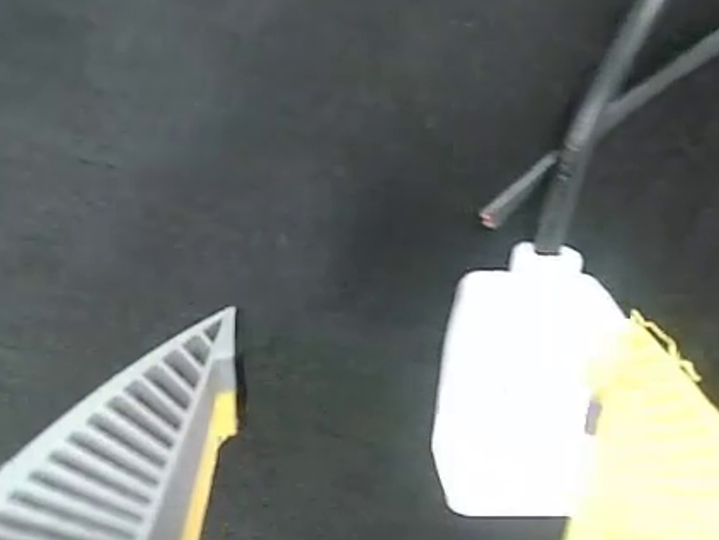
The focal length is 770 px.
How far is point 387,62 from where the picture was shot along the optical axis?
0.463 ft

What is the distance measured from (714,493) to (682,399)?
0.77 inches

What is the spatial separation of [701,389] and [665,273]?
0.03m

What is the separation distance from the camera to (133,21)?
13.3cm

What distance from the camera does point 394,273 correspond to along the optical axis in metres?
0.16

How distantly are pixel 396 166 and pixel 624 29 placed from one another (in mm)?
47

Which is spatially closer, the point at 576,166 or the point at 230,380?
the point at 230,380

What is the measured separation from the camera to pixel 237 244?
156mm

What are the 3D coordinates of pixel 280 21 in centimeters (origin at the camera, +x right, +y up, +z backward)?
(-1.4, 4.5, -13.6)

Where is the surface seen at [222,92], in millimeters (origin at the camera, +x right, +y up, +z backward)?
(-25, 33, -141)

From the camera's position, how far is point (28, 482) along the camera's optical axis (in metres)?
0.09

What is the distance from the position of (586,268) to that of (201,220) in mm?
79

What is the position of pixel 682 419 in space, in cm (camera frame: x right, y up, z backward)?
(4.3, -2.0, -11.1)

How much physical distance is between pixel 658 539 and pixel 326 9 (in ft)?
0.31

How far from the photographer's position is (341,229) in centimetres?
15.6

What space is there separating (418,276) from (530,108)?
1.59 inches

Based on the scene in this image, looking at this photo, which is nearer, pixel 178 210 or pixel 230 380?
pixel 230 380

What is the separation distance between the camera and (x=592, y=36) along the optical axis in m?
0.14

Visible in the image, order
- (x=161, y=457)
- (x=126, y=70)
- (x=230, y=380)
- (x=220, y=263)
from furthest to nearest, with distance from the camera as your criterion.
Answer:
(x=220, y=263), (x=126, y=70), (x=230, y=380), (x=161, y=457)

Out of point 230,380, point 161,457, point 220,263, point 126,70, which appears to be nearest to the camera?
point 161,457

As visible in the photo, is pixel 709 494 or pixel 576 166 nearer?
pixel 709 494

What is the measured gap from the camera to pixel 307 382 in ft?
0.57

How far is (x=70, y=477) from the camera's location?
0.297 ft
